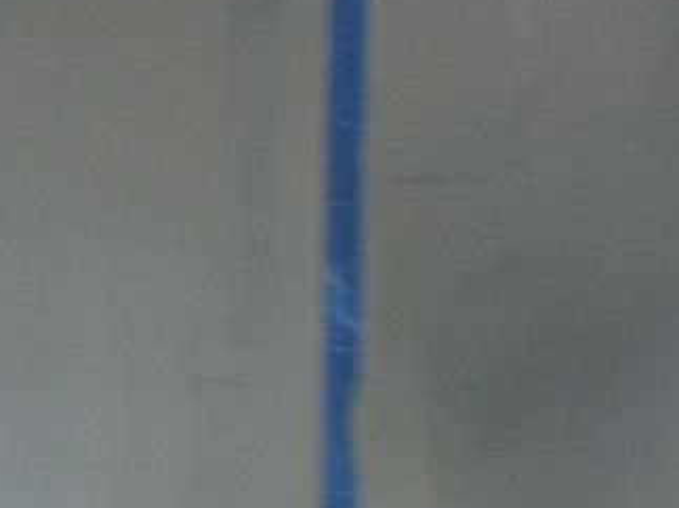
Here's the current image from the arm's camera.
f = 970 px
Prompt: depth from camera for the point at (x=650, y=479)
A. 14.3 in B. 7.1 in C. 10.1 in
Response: C. 10.1 in

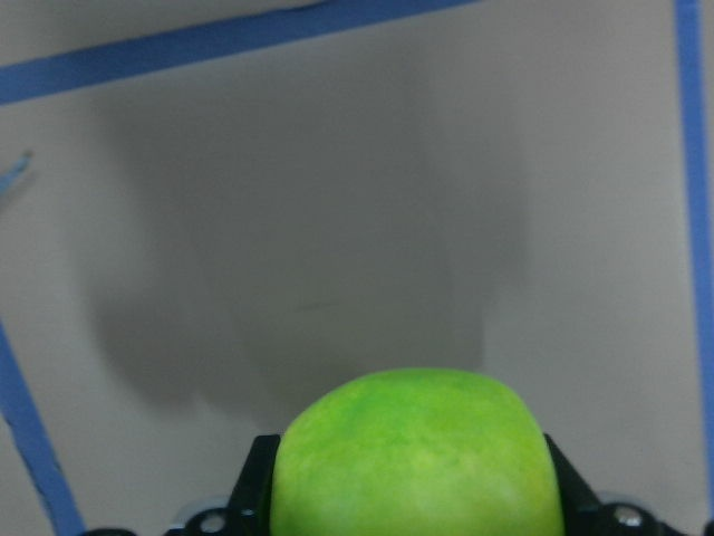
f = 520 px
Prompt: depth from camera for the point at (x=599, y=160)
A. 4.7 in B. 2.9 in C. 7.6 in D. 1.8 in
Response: C. 7.6 in

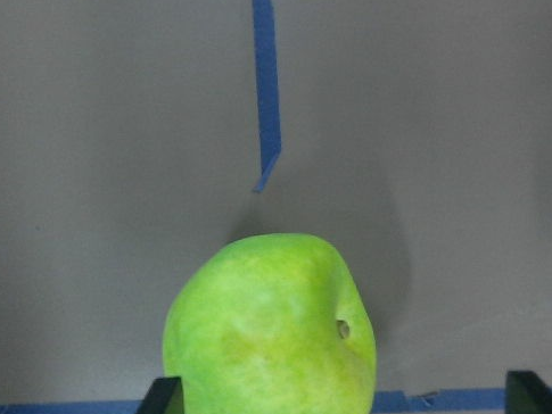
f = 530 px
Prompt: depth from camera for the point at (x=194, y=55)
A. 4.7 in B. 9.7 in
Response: B. 9.7 in

